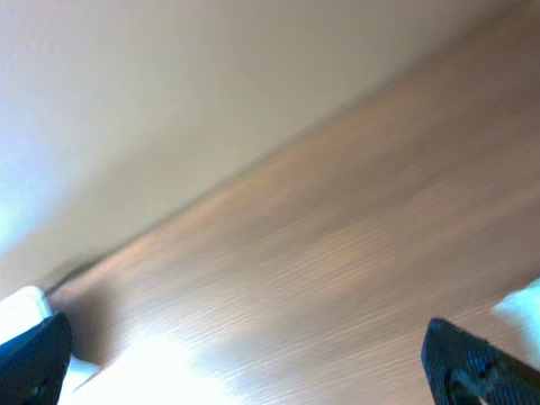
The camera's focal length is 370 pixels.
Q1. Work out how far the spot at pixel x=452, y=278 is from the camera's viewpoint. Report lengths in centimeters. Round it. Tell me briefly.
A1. The distance from the camera to the spot at pixel x=452, y=278 is 35 cm.

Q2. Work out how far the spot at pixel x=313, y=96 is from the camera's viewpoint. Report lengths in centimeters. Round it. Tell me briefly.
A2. The distance from the camera to the spot at pixel x=313, y=96 is 40 cm.

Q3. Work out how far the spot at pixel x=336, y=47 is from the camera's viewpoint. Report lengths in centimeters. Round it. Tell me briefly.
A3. The distance from the camera to the spot at pixel x=336, y=47 is 36 cm.

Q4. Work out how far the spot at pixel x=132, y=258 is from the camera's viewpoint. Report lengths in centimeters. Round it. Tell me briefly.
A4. The distance from the camera to the spot at pixel x=132, y=258 is 49 cm.

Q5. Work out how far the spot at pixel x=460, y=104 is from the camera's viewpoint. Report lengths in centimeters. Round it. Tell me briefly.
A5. The distance from the camera to the spot at pixel x=460, y=104 is 42 cm.

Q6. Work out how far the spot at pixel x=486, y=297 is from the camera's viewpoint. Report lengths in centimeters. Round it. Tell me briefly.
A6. The distance from the camera to the spot at pixel x=486, y=297 is 33 cm.

